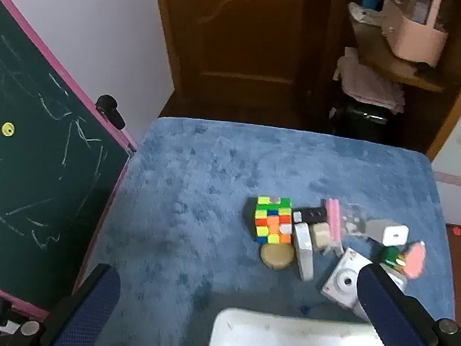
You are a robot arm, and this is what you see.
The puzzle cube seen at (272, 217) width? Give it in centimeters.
About 6 cm

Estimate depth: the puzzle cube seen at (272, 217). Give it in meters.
About 0.41 m

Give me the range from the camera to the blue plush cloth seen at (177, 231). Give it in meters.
About 0.47 m

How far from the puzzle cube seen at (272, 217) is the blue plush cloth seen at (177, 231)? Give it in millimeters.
About 167 mm

